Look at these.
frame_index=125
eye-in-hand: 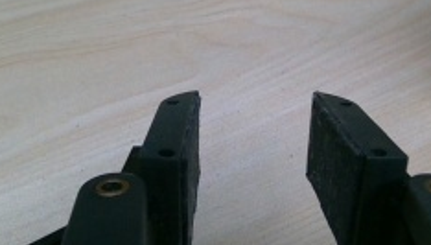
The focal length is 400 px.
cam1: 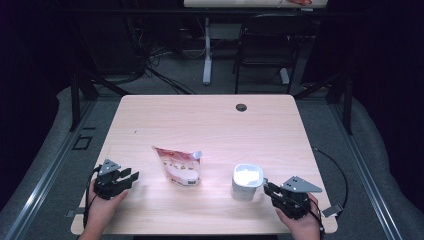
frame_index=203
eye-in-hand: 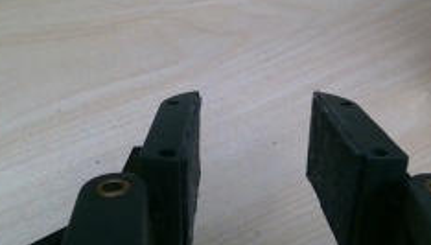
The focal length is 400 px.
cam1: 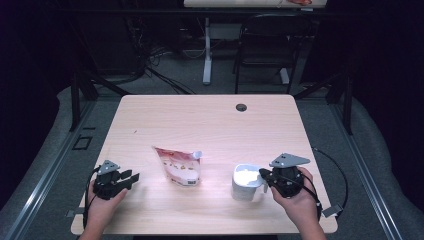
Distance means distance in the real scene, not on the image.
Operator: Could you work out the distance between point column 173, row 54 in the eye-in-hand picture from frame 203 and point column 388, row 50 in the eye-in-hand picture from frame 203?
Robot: 9.5 centimetres.
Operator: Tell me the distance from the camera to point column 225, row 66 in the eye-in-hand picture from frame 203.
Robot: 16.4 centimetres.
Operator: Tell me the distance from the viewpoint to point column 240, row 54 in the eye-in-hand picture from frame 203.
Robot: 16.8 centimetres.
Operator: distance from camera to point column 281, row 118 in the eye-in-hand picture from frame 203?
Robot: 15.4 centimetres.
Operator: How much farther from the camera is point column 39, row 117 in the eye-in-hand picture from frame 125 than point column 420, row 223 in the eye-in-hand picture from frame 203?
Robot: 8.4 centimetres.
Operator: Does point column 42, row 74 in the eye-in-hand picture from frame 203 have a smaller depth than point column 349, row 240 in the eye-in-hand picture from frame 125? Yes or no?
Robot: No.
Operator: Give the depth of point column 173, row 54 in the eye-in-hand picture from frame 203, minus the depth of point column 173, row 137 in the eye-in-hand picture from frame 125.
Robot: 7.9 centimetres.
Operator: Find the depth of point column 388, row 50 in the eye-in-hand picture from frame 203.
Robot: 17.6 centimetres.
